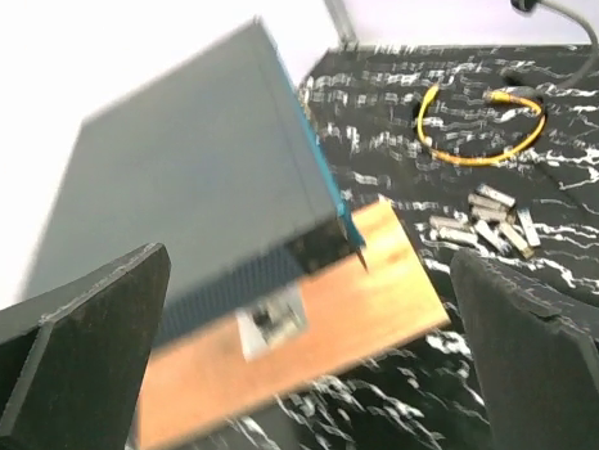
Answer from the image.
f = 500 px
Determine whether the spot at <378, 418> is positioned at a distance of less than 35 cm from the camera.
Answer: No
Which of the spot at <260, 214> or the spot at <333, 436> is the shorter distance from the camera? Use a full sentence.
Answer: Looking at the spot at <260, 214> and the spot at <333, 436>, what sits nearer the lens is the spot at <260, 214>.
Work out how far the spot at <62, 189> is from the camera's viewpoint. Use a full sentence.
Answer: From the viewpoint of this photo, the spot at <62, 189> is 56.2 cm away.
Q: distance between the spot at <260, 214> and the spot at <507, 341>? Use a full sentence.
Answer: In the real scene, the spot at <260, 214> and the spot at <507, 341> are separated by 26.3 cm, point to point.
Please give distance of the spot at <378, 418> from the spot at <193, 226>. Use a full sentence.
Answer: As the crow flies, the spot at <378, 418> to the spot at <193, 226> is 33.6 cm.
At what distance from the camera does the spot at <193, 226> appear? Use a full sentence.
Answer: From the look of it, the spot at <193, 226> is 39.1 cm from the camera.
